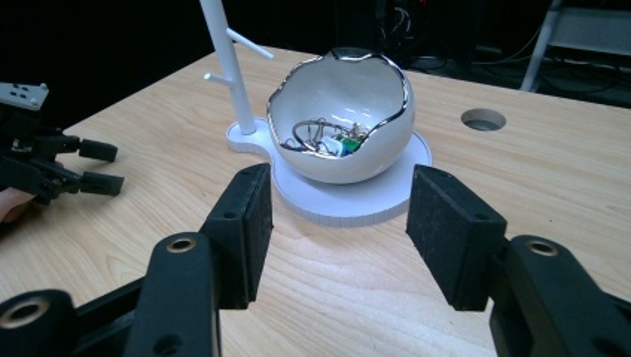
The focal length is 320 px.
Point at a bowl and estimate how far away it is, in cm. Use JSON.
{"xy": [340, 103], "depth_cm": 35.7}
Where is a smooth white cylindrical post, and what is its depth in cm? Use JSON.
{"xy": [249, 127], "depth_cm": 40.5}
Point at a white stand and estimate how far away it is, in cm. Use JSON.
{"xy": [366, 203], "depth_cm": 29.8}
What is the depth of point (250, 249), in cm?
7.6
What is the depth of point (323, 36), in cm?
157.4
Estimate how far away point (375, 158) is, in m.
0.268
